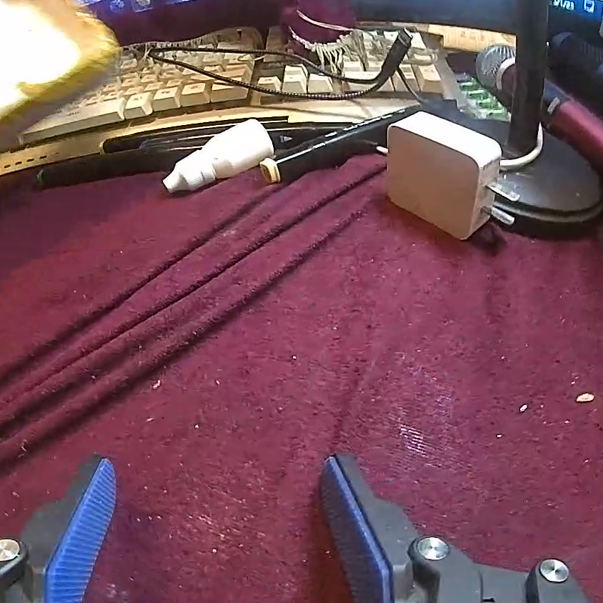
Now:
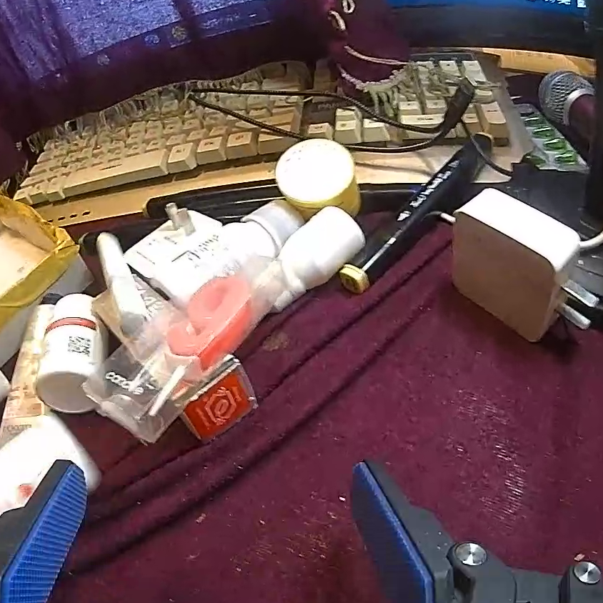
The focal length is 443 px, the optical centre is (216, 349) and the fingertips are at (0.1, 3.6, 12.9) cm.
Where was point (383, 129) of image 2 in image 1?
[326, 82]
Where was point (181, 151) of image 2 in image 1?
[138, 99]
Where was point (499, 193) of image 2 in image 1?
[429, 115]
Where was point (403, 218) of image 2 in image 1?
[336, 134]
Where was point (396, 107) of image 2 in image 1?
[340, 65]
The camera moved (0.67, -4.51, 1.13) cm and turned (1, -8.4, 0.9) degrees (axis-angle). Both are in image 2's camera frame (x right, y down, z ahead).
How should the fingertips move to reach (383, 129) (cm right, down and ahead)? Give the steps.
Match in image 1: (326, 82)
Lens distortion: too large to triangulate
Estimated depth ≈ 24.0 cm
Right of the camera ≈ 10.5 cm
Down from the camera ≈ -13.9 cm
Offset = (right, down, depth) - fingertips = (10.5, -13.9, 24.0) - (0.1, 3.6, 12.9) = (10.4, -17.5, 11.1) cm
Would closing now pinch that exact spot? no
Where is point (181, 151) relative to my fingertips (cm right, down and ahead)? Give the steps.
Match in image 1: (138, 99)
Lens distortion: too large to triangulate
Estimated depth ≈ 30.4 cm
Right of the camera ≈ -2.7 cm
Down from the camera ≈ -14.6 cm
Offset = (right, down, depth) - fingertips = (-2.7, -14.6, 30.4) - (0.1, 3.6, 12.9) = (-2.8, -18.2, 17.5) cm
Would closing now pinch that exact spot? no
